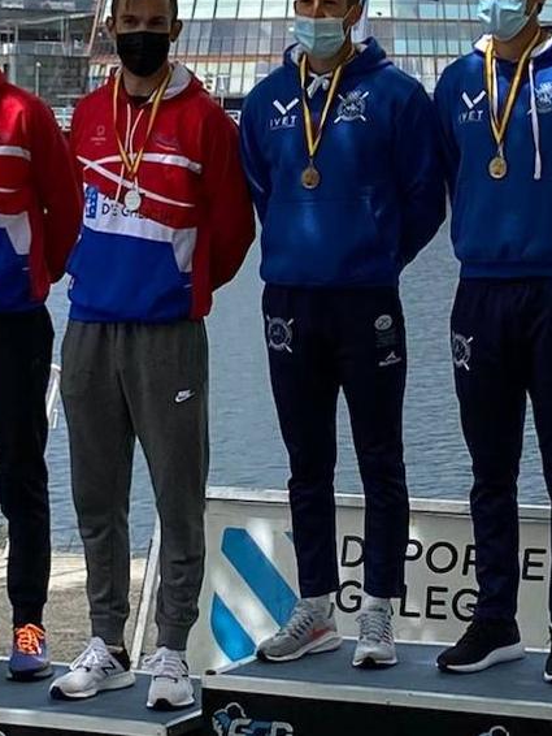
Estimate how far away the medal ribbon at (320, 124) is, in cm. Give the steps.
Opposite edges: (347, 48), (306, 171)
Actual span ≈ 35.1 cm
Span in pixels = sqrt((347 - 306)^2 + (171 - 48)^2) = 130 px
Focal length ≈ 2030 px
Depth = focal length * actual span / span in pixels = 2030 * 35.1 / 130 = 548.1 cm
